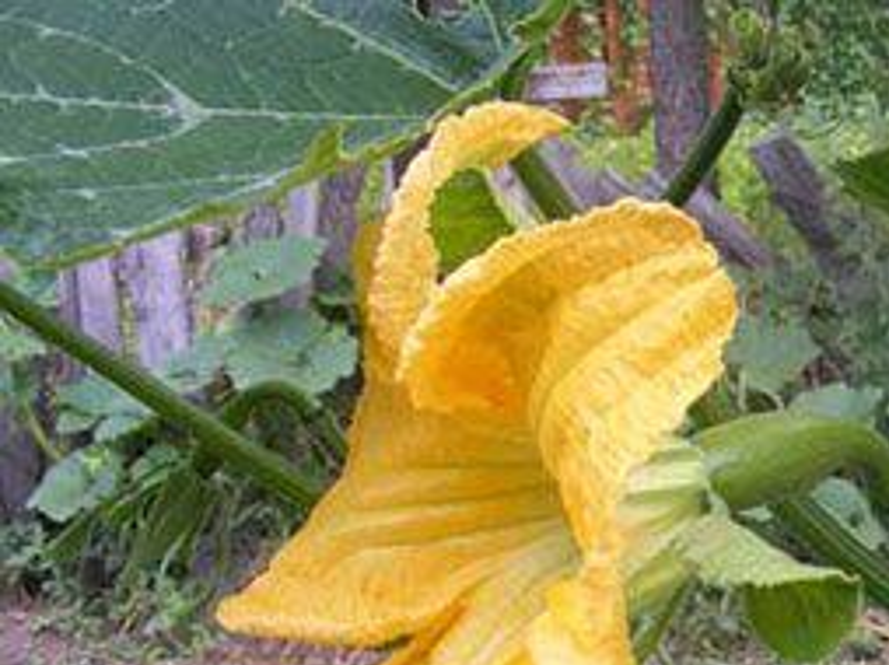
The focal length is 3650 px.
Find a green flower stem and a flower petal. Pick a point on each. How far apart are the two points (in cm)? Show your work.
Green flower stem: at (799, 460), depth ≈ 110.3 cm
Flower petal: at (579, 344), depth ≈ 102.1 cm
Offset in the image plane ≈ 7.1 cm
Depth offset = 110.3 − 102.1 = 8.2 cm
Straight-line distance = √(offset in the image plane² + depth offset²) = √(7.1² + 8.2²) = 10.8 cm
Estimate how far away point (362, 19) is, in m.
1.322
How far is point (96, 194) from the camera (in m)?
1.162
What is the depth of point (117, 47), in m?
1.266
